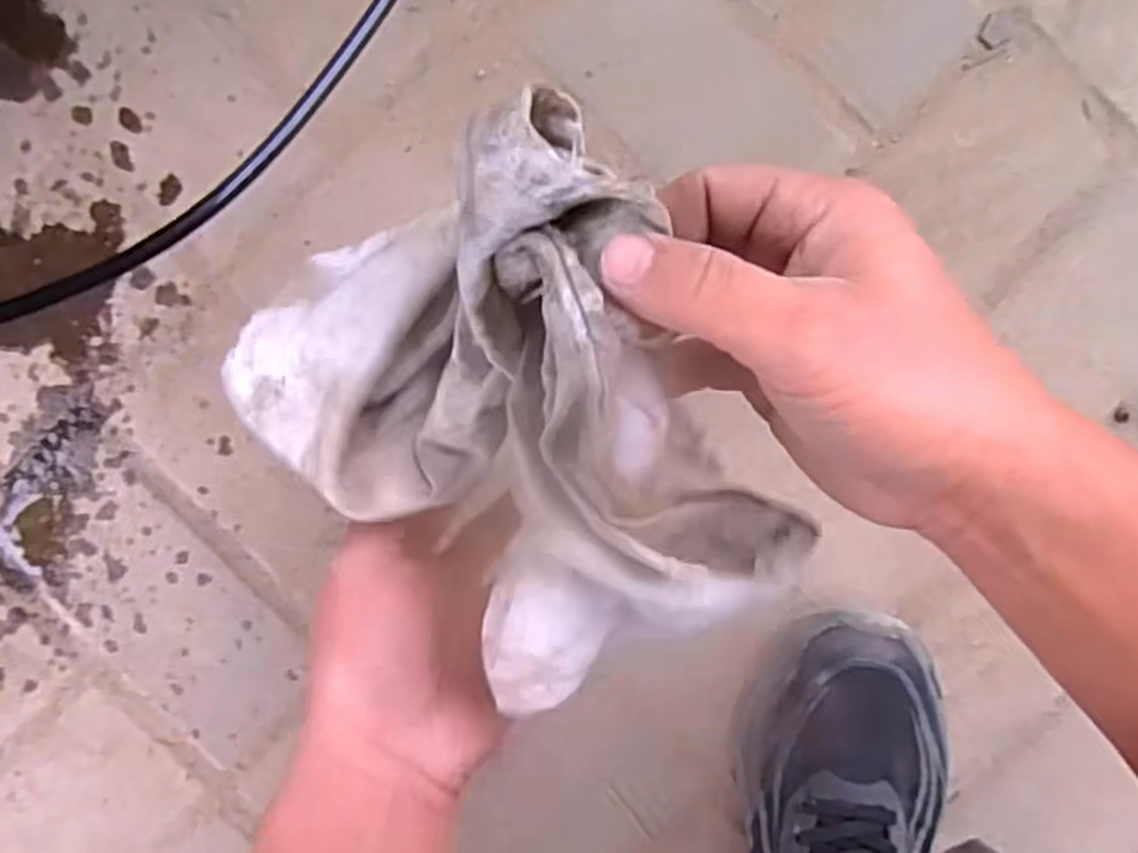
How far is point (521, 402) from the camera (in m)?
0.21
